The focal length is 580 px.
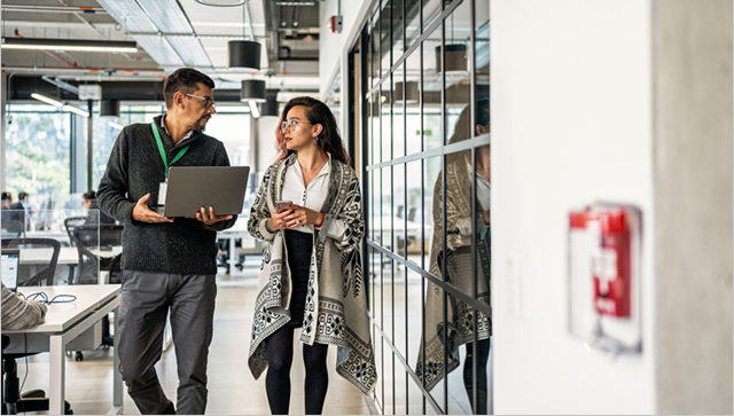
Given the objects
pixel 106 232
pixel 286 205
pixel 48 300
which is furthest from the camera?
pixel 106 232

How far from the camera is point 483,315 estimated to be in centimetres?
149

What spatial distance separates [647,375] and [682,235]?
175mm

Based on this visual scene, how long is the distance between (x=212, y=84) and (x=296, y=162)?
52cm

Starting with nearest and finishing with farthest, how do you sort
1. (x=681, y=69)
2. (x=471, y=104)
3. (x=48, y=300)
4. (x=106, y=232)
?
1. (x=681, y=69)
2. (x=471, y=104)
3. (x=48, y=300)
4. (x=106, y=232)

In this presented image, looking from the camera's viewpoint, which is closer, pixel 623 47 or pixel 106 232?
pixel 623 47

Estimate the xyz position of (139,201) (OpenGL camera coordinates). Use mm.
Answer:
(-915, 28, -2328)

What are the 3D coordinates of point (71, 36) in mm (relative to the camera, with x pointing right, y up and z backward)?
(-4869, 2836, -9547)

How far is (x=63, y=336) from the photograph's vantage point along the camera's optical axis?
2.41m

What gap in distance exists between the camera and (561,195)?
88 centimetres

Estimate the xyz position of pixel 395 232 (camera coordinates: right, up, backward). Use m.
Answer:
(0.14, -0.12, -2.82)

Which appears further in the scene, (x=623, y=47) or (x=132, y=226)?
(x=132, y=226)

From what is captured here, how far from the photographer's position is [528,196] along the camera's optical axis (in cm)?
100

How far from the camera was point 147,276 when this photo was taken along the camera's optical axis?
242cm

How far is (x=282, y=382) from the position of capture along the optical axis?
2.43 m

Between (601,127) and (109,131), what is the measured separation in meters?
14.1

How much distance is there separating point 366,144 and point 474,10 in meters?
2.31

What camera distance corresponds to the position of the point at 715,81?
729mm

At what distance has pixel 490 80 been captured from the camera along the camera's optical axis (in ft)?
4.24

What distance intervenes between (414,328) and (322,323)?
38cm

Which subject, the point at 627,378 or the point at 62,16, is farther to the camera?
the point at 62,16

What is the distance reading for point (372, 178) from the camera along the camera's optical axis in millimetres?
3645

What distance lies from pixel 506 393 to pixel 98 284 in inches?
112
